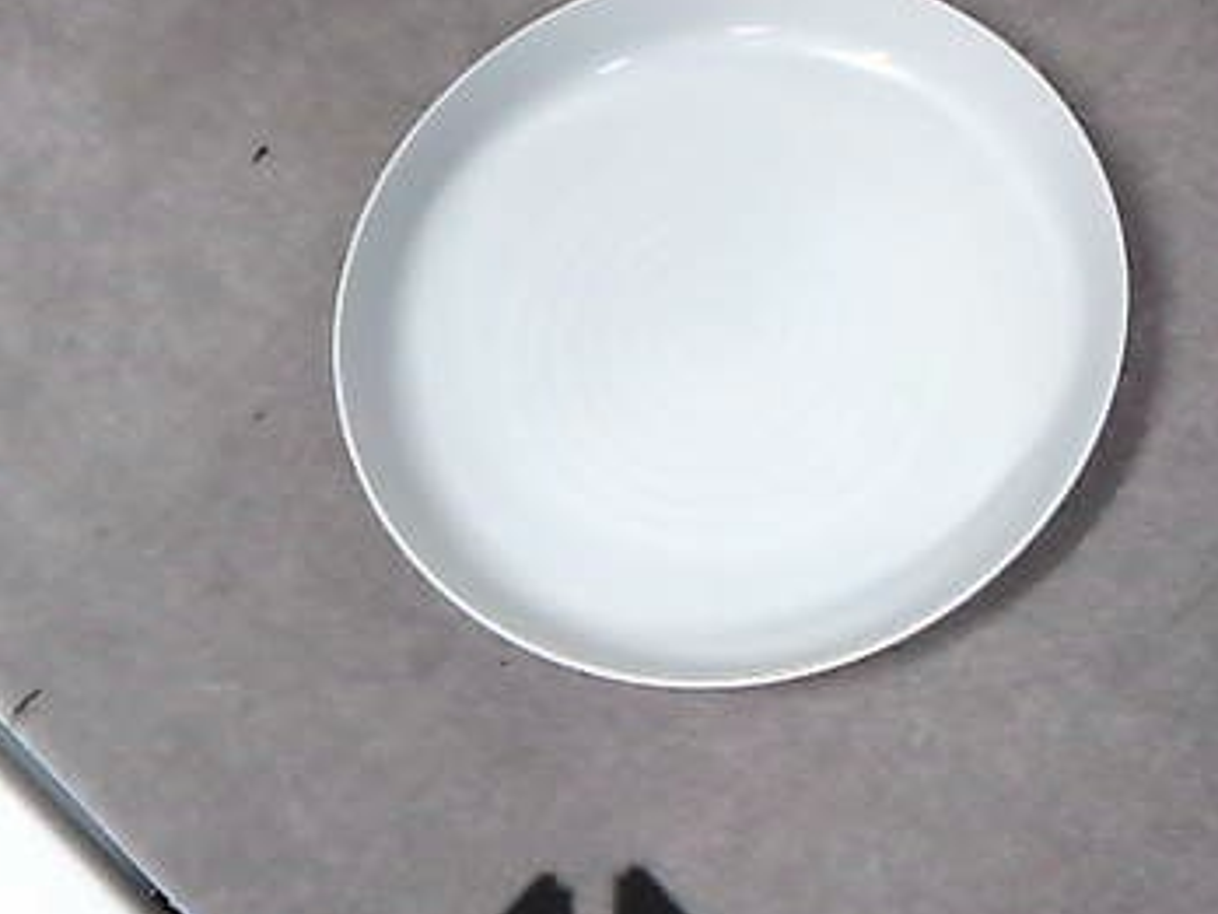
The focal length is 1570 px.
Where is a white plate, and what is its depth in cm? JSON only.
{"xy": [733, 323], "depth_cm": 38.1}
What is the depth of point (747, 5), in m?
0.396
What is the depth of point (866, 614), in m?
0.346
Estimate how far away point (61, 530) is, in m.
0.405
